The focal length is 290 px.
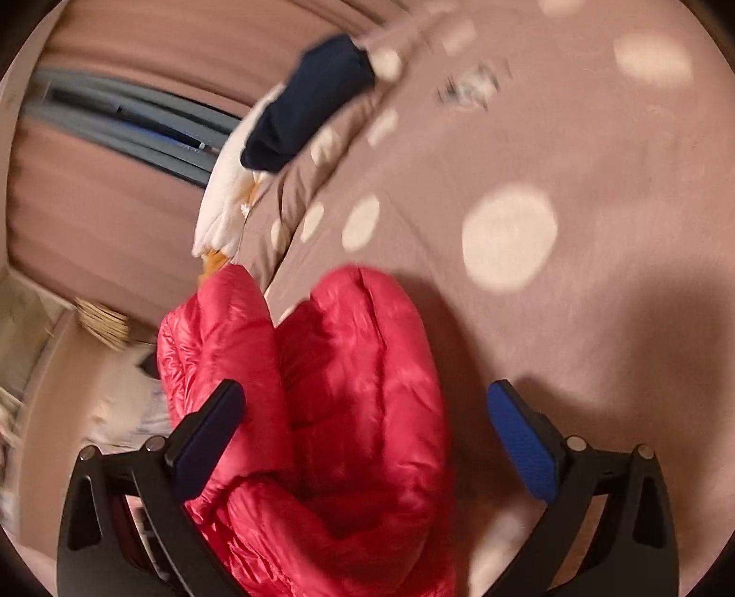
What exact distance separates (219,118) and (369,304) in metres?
1.255

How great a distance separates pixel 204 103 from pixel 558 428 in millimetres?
1394

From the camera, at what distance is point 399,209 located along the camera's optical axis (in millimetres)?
262

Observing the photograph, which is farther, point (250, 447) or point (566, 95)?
point (566, 95)

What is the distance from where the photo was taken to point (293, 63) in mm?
867

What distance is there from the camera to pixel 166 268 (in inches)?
51.51

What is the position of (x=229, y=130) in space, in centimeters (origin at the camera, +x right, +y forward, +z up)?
(-59.4, 97.8, 72.4)

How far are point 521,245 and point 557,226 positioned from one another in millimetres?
25

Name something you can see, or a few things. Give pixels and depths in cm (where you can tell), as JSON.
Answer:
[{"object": "white fleece", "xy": [227, 213], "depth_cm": 65.3}, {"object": "jacket", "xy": [329, 416]}, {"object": "bed cover", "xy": [601, 275], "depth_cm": 10.2}, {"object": "navy garment", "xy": [307, 106], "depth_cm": 41.7}]

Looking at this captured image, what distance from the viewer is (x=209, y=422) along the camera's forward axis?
0.079m

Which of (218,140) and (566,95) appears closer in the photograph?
(566,95)

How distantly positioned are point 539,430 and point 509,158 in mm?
176

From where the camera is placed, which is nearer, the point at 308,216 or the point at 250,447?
the point at 250,447

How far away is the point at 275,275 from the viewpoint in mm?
536

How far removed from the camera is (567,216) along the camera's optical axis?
124mm

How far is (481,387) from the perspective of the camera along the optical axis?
0.141 meters

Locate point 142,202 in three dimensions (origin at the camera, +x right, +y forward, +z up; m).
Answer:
(-1.128, 1.049, 0.479)

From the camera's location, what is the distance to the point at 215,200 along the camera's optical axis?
2.128 ft
